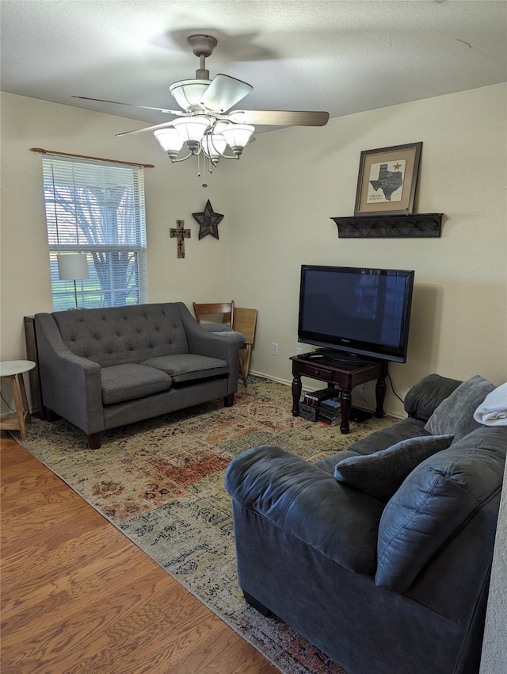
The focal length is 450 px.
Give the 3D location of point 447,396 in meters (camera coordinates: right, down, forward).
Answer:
(1.13, 0.35, 2.64)

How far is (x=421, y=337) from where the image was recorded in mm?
3707

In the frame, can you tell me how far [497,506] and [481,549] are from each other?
0.12 metres

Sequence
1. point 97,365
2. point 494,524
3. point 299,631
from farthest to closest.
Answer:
point 97,365 → point 299,631 → point 494,524

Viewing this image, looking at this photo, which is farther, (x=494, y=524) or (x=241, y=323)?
(x=241, y=323)

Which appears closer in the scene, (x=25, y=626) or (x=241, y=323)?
(x=25, y=626)

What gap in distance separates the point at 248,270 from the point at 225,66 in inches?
93.9

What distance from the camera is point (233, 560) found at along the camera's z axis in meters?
2.17

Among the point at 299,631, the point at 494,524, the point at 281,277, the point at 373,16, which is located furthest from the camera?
the point at 281,277

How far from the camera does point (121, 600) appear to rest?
76.0 inches

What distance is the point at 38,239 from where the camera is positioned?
381cm

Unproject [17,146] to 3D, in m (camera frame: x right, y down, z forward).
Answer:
(-1.88, -1.52, 3.62)

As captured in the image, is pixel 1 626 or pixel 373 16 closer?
pixel 1 626

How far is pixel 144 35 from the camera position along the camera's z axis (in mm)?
2455

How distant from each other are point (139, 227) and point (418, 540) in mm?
3985

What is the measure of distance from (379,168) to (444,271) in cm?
102

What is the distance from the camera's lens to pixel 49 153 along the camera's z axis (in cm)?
377

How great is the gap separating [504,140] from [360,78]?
3.55 ft

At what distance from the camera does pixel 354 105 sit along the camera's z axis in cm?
366

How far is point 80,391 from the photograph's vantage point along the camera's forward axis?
323cm

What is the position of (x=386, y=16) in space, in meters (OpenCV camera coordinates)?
(0.65, -1.55, 2.20)

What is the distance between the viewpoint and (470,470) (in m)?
1.22

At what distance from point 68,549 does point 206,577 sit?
727 mm
